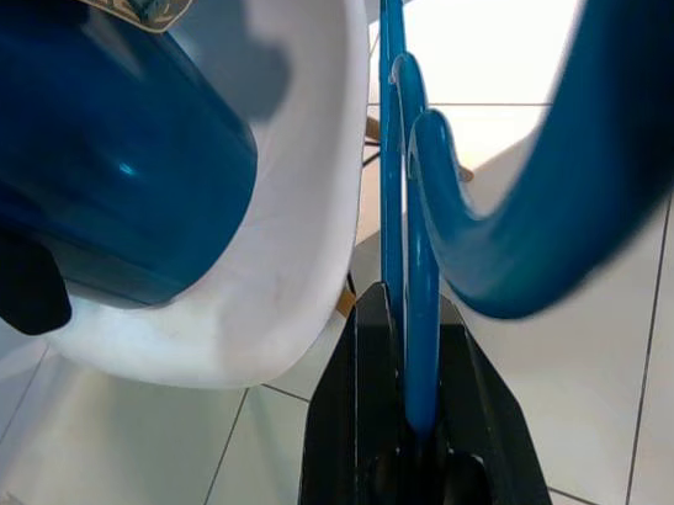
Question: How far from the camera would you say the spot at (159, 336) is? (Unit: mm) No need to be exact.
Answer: 457 mm

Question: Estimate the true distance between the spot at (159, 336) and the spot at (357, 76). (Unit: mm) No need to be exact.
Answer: 282 mm

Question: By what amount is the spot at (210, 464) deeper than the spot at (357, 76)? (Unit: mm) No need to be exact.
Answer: 456 mm

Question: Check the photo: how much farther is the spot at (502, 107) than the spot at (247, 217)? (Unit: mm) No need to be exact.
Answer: 346 mm

